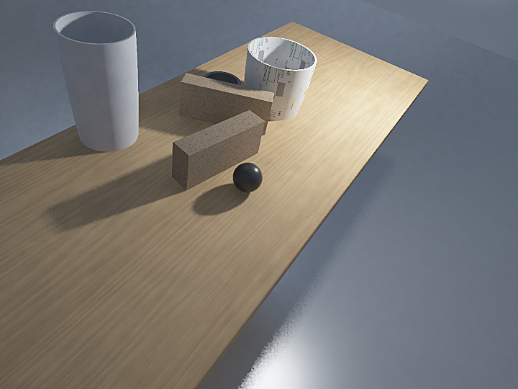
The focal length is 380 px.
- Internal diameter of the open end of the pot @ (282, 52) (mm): 153 mm
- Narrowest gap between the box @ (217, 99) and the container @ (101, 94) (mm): 100 mm
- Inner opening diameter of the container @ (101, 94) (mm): 119 mm
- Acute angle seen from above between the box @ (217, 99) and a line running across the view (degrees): 7 degrees
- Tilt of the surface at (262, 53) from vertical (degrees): 2 degrees
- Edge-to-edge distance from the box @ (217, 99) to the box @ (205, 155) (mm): 45 mm
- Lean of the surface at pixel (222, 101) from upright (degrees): 0 degrees
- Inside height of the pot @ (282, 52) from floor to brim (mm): 133 mm
